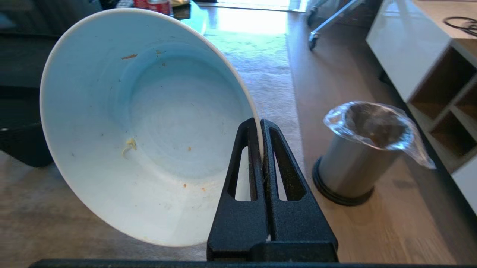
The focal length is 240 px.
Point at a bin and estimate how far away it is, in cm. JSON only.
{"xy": [357, 163], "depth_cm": 73.3}
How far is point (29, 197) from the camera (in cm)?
84.3
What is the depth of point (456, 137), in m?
0.91
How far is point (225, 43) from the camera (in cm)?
163.3
